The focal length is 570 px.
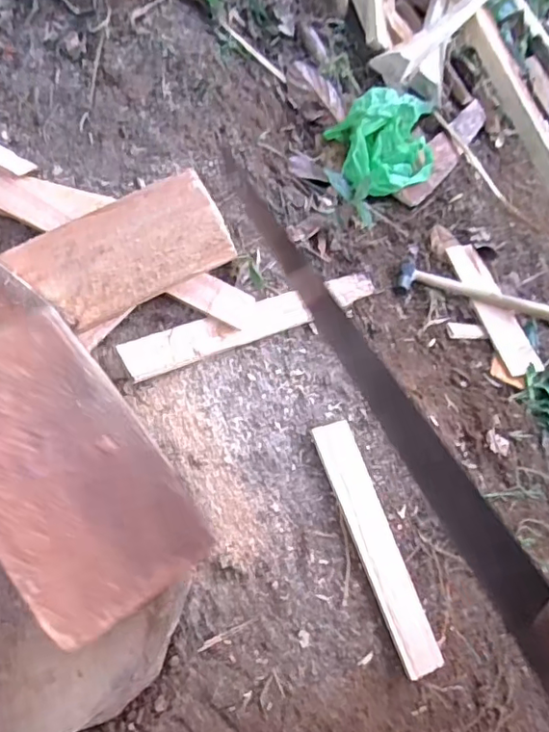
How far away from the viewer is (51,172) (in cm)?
58.6

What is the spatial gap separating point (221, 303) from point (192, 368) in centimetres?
7.2

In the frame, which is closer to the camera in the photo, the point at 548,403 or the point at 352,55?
the point at 548,403

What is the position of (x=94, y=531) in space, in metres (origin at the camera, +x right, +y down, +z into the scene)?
(-0.108, 0.100, 0.345)

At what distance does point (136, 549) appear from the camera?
352 millimetres

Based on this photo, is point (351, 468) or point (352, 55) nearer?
point (351, 468)

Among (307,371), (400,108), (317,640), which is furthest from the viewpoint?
(400,108)

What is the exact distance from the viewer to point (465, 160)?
3.022 ft

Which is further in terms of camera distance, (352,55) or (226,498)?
(352,55)

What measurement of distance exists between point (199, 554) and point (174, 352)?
8.94 inches

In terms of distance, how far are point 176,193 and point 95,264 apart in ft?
0.341

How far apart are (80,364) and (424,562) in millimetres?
391

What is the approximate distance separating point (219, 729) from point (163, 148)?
57.5 cm

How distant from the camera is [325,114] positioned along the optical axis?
2.757 ft

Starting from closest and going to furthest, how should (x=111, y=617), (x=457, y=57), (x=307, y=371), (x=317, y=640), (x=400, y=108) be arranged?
1. (x=111, y=617)
2. (x=317, y=640)
3. (x=307, y=371)
4. (x=400, y=108)
5. (x=457, y=57)

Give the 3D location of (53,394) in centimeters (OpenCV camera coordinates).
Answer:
(-13.9, 1.8, 36.0)

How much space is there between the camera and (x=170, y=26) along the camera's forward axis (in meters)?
0.683

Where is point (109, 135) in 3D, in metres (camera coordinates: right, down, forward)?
(-0.178, -0.248, 0.615)

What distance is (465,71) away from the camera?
0.980 m

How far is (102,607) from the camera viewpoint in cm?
33.6

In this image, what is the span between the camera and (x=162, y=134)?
2.099 ft

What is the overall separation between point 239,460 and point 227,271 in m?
0.203

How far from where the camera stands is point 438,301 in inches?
30.84
